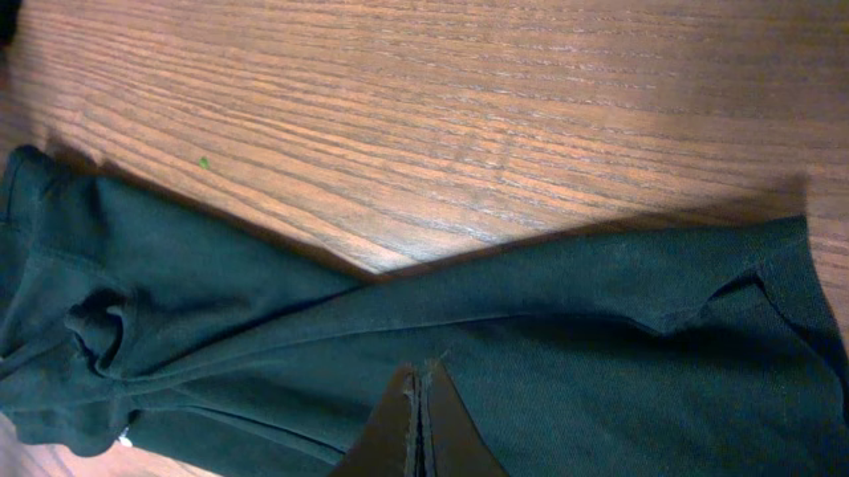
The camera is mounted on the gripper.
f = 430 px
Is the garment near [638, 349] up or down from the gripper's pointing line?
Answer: You'd move down.
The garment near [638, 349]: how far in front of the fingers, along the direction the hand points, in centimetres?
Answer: 9.4 centimetres more.
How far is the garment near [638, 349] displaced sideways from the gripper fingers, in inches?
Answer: Close to 4.1 inches to the right.
